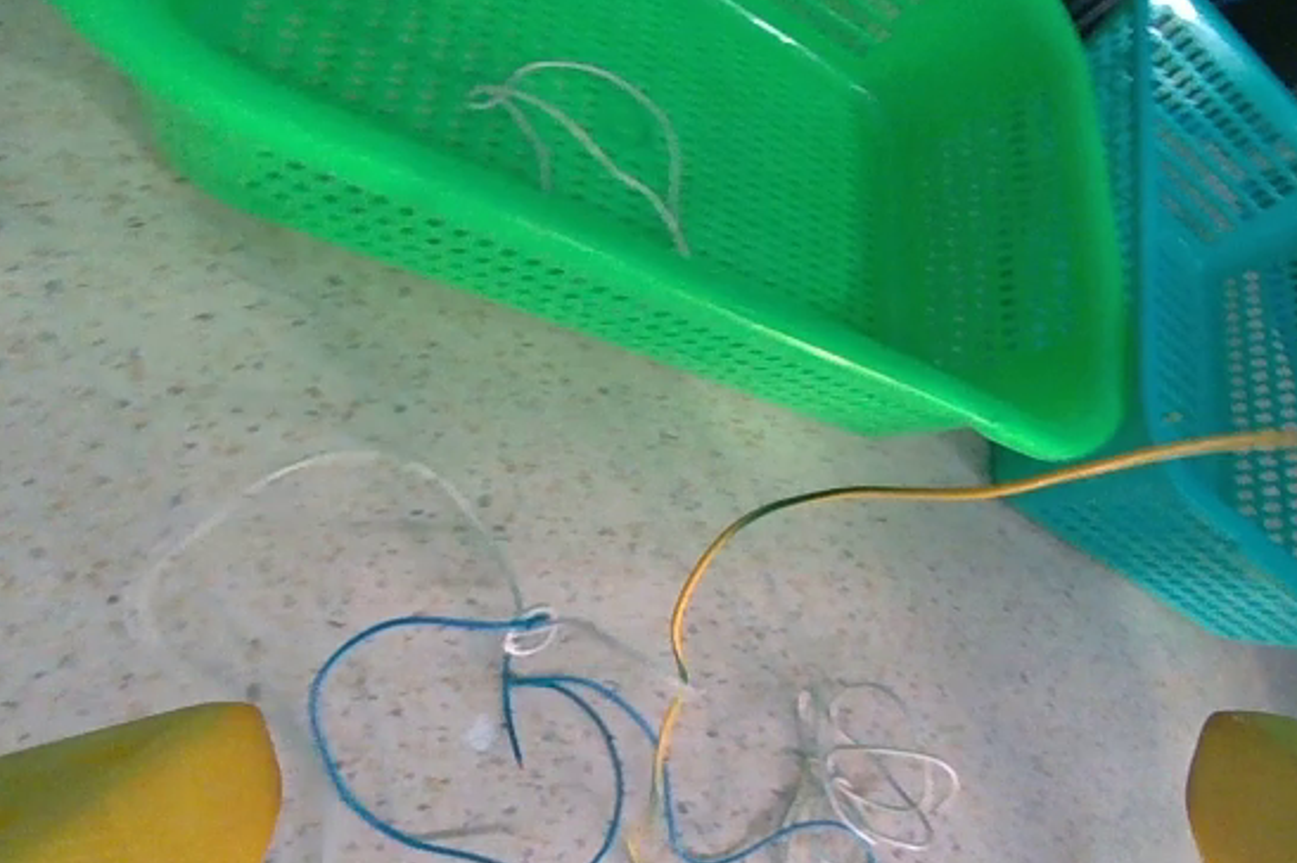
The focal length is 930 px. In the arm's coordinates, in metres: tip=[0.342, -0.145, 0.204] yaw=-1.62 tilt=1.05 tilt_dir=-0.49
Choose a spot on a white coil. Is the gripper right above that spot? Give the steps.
White coil: pixel (878, 790)
Going straight down, the gripper lands at: (286, 802)
Offset right in the picture ≈ 0.208 m
Offset up in the picture ≈ 0.010 m
Picture right, in the arm's axes = (cos(yaw), sin(yaw)) = (cos(-1.62), sin(-1.62)) = (-0.049, -0.999)
Picture up, in the arm's axes = (-sin(yaw), cos(yaw)) = (0.999, -0.049)
Move = offset right * picture right + offset up * picture up = 0.208 * (-0.049, -0.999) + 0.010 * (0.999, -0.049) = (0.000, -0.208) m
Target = tip + move = (0.342, -0.145) + (0.000, -0.208) = (0.342, -0.353) m
Length of the move = sqrt(0.000^2 + (-0.208)^2) = 0.208 m
Lined up (within 0.02 m)? 0.208 >= 0.02, so no
